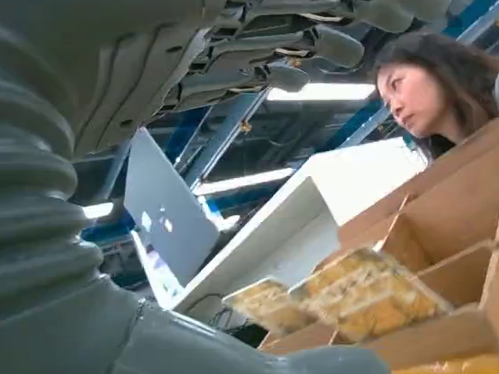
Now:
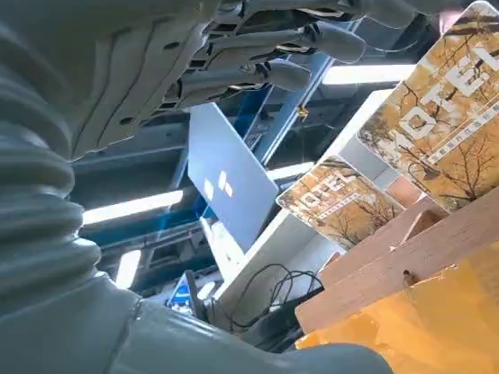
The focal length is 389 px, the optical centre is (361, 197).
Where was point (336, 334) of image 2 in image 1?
out of view
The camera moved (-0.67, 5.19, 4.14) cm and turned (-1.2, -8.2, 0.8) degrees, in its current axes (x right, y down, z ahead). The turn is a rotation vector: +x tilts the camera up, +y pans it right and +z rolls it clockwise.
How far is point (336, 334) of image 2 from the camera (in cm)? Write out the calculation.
In image 1: out of view, so can't triangulate
Depth by eye ≈ 17.7 cm
